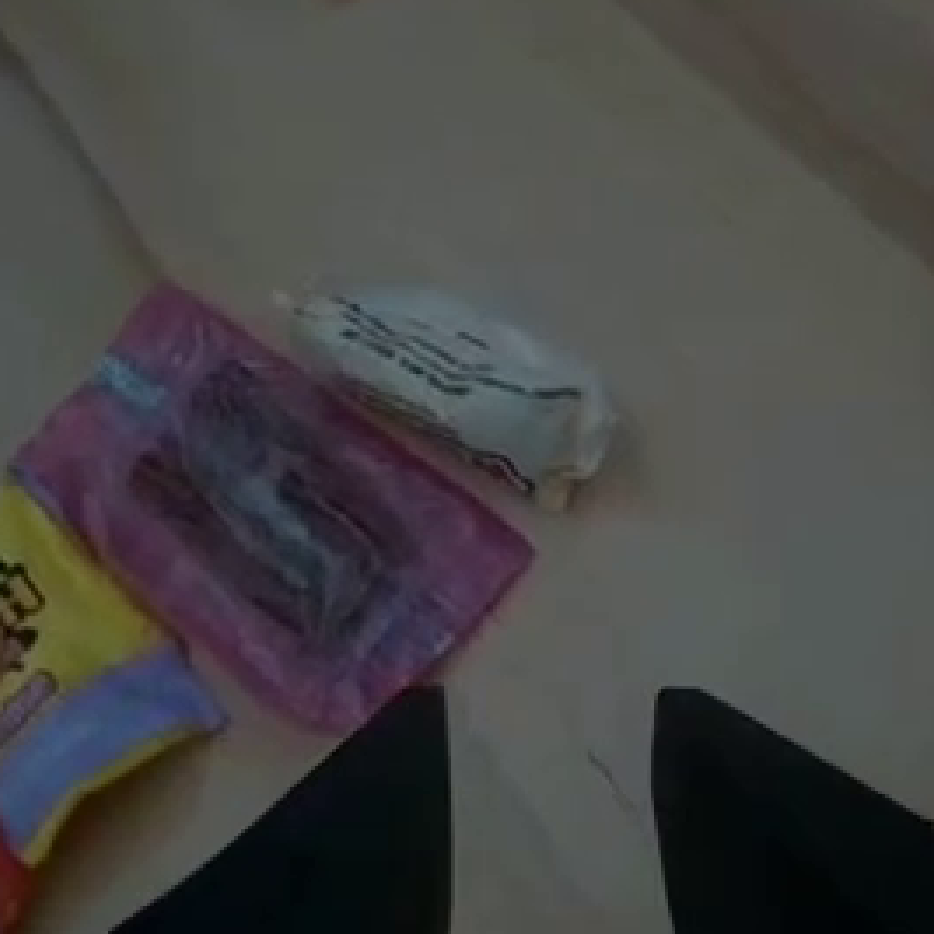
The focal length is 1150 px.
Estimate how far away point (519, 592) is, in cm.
20.4
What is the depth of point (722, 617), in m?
0.190
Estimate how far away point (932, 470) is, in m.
0.186
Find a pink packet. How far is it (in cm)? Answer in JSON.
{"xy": [292, 540], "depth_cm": 22.0}
